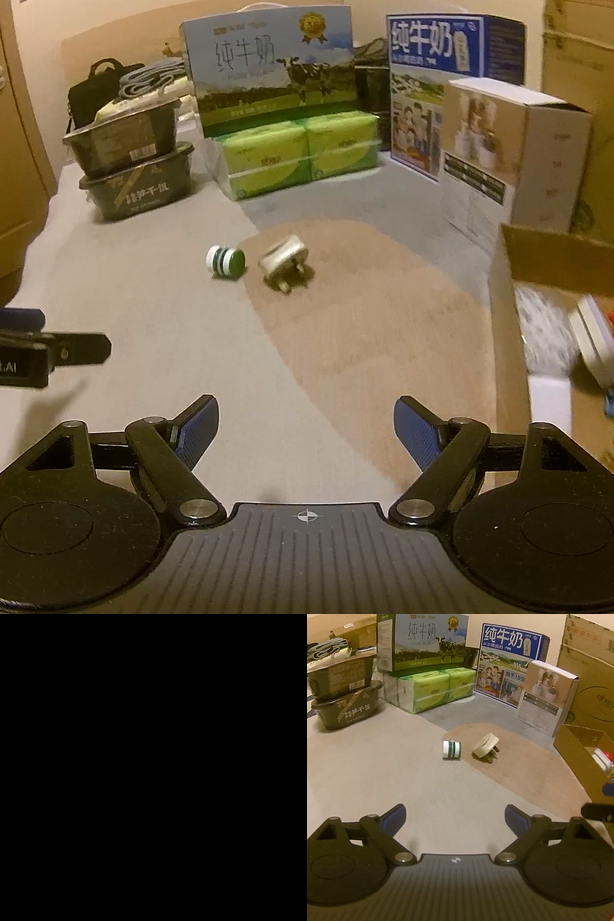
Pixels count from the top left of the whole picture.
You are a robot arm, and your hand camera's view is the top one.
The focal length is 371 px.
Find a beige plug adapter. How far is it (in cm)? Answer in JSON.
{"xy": [284, 264], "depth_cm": 35.4}
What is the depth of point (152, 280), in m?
0.403
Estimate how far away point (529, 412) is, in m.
0.164
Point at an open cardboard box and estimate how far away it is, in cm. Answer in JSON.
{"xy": [511, 288], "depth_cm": 24.0}
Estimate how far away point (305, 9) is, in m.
0.431
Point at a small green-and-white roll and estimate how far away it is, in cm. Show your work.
Position in the image: (225, 262)
Opposite edges: (205, 259), (246, 265)
Span in pixels = sqrt((246 - 205)**2 + (265 - 259)**2) = 41 px
Physical span ~ 4.3 cm
Depth = focal length * physical span / span in pixels = 371 * 4.3 / 41 = 38.9 cm
